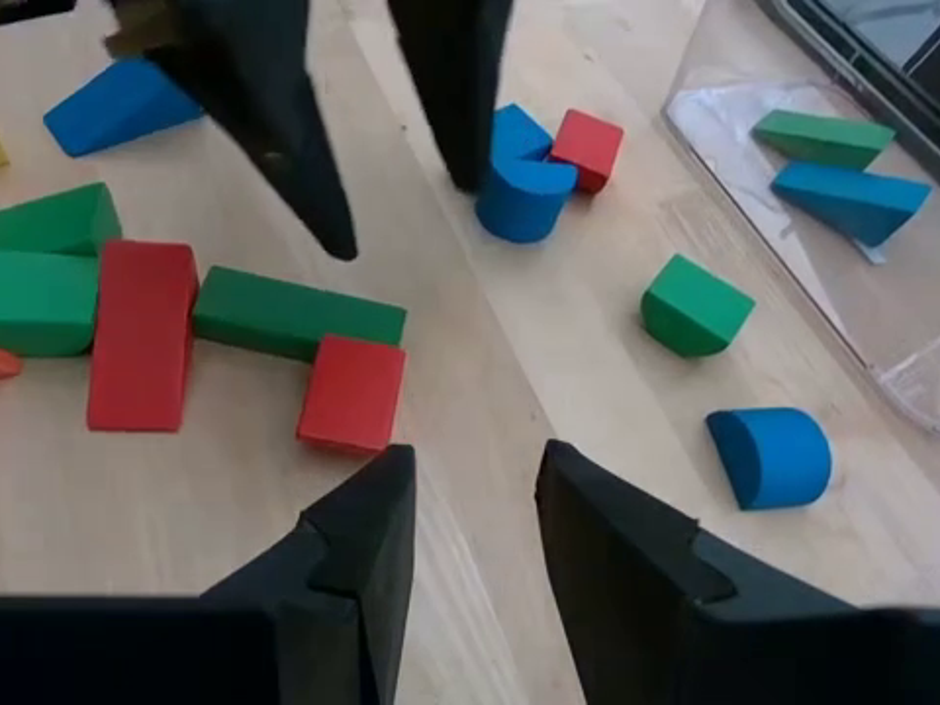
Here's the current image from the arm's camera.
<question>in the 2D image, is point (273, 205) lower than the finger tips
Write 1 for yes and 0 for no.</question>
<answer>0.</answer>
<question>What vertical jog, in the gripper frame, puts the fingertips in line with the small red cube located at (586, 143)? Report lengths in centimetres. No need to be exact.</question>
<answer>4 centimetres up.</answer>
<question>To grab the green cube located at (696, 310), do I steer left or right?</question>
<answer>Right.</answer>
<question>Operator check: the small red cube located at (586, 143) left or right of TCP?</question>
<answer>Right.</answer>
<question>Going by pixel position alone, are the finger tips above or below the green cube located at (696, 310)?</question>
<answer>Below.</answer>
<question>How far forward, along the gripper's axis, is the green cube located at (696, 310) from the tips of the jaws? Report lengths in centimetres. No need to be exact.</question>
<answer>15 centimetres.</answer>
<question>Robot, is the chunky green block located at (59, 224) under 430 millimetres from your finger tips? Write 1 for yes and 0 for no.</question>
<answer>1</answer>
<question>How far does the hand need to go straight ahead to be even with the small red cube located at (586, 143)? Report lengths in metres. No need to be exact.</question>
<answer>0.22 metres.</answer>
